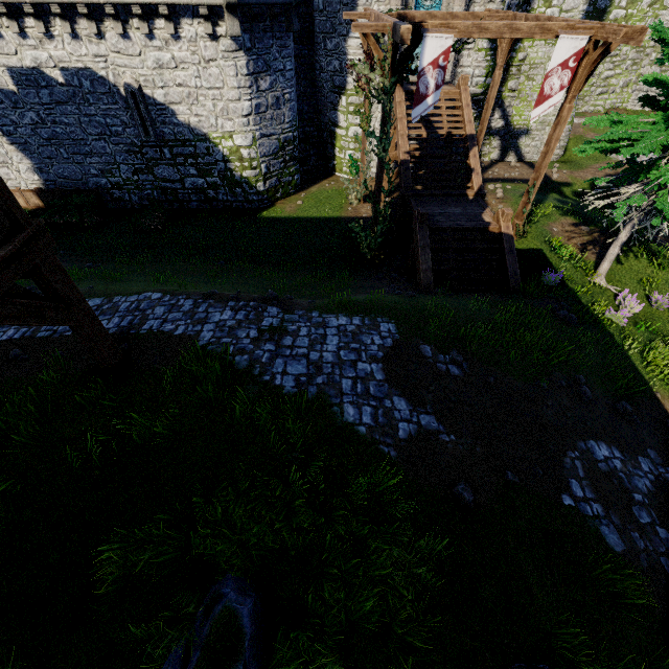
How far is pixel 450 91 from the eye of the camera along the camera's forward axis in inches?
612

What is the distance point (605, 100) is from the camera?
27.7 meters

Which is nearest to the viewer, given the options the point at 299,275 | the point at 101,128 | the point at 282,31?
the point at 299,275

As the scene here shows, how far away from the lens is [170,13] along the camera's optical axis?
12.9 meters

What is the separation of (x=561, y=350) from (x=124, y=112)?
19.7 metres

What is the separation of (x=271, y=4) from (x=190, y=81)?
14.6 ft

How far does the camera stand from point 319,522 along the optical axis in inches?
184

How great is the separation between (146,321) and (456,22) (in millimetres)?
11374

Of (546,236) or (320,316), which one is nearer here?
(320,316)

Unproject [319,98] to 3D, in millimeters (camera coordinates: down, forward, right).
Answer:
(-13973, 19828, -898)

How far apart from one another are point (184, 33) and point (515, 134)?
64.8 ft

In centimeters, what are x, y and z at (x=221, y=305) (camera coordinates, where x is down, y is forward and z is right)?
(-72, 834, -283)

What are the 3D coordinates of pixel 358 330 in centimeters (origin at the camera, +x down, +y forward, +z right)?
(-9, 784, 55)

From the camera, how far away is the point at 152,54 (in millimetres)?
13812

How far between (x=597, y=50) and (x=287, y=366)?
12277 mm

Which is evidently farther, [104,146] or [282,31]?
[104,146]

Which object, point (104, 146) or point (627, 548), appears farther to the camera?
point (104, 146)

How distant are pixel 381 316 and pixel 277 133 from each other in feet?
44.4

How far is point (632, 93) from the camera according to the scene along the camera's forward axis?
27.6 meters

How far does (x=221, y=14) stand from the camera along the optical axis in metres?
13.0

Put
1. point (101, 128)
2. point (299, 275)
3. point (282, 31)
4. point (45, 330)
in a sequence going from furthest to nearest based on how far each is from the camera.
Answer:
point (101, 128), point (282, 31), point (299, 275), point (45, 330)

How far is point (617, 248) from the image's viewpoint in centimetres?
1180

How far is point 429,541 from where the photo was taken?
485 cm
